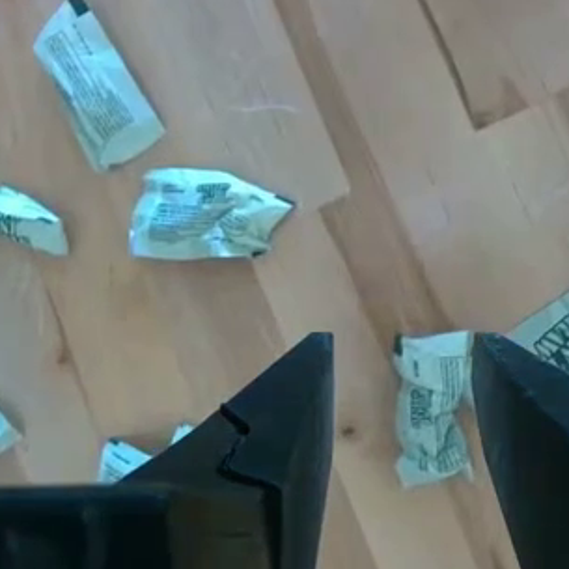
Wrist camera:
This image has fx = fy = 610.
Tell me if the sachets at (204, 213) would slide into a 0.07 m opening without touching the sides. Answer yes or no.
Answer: yes
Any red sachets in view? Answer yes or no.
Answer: no
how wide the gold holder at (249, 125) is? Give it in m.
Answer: not in the image
